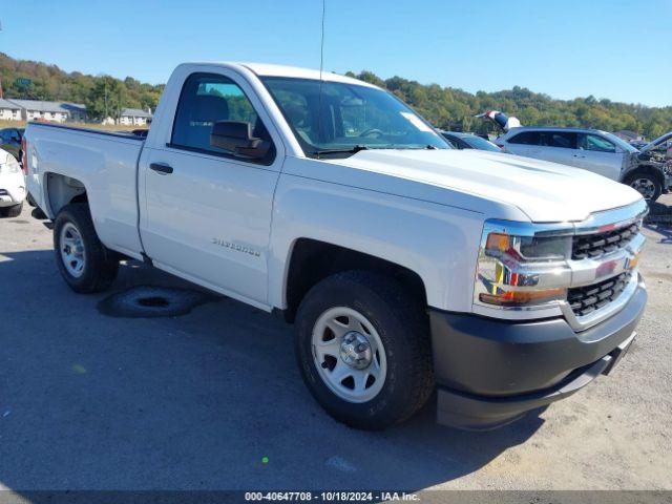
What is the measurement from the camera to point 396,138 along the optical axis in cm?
400

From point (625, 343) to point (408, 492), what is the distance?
4.85ft

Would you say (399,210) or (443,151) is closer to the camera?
(399,210)

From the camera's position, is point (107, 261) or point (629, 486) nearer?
point (629, 486)

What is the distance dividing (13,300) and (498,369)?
4548 mm

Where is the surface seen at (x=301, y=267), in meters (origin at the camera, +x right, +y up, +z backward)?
(-0.21, -0.09, -3.41)

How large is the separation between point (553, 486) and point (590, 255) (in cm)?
118

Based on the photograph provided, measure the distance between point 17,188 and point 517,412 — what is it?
8.92 metres

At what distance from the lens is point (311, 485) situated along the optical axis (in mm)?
2699

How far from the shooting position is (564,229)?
2506 mm

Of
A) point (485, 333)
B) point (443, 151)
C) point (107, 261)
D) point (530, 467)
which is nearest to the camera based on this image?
point (485, 333)

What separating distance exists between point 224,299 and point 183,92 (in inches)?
79.3

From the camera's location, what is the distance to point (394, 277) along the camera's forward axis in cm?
302

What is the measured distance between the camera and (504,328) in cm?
247

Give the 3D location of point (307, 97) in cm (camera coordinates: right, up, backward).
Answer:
(-20, 107, -382)

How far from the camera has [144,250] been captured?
448 cm

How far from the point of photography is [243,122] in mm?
3324

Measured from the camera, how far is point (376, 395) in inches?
119

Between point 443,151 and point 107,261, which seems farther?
point 107,261

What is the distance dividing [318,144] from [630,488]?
2541 mm

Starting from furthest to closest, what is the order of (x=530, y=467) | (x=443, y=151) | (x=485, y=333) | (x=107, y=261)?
(x=107, y=261)
(x=443, y=151)
(x=530, y=467)
(x=485, y=333)

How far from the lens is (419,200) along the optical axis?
8.88ft

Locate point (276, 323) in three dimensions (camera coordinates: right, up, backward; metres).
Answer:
(-0.52, -0.63, -4.83)
